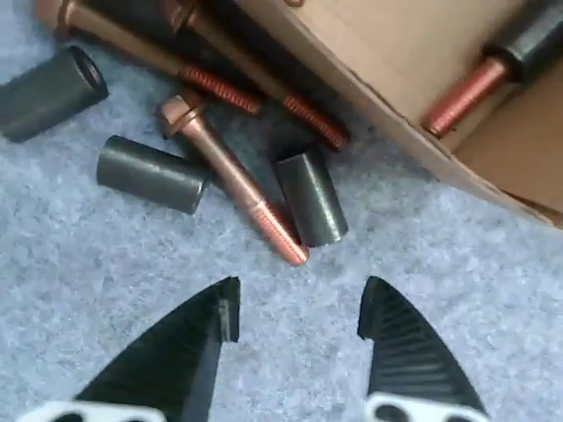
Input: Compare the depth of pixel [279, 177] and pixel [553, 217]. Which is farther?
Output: Looks like pixel [279, 177].
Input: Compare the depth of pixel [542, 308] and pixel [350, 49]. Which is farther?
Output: Looks like pixel [542, 308].
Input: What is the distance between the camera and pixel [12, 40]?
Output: Roughly 135 millimeters.
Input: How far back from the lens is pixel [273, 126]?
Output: Roughly 148 millimeters from the viewpoint.
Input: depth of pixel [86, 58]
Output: It's about 133 millimeters away.
